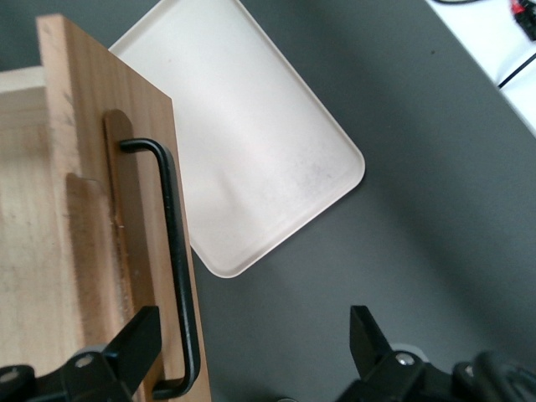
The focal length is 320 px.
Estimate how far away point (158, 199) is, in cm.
21.9
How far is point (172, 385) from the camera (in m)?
0.175
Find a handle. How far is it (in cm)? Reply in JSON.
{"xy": [166, 389], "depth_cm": 17.3}
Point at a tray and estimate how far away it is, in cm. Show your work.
Position in the image: (269, 159)
Opposite edges: (140, 21), (298, 229)
Apparent span = sqrt((298 - 140)**2 + (229 - 21)**2) = 261 px
True span ~ 38.7 cm
Depth = focal length * true span / apparent span = 320 * 38.7 / 261 = 47.4 cm
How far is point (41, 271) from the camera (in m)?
0.246
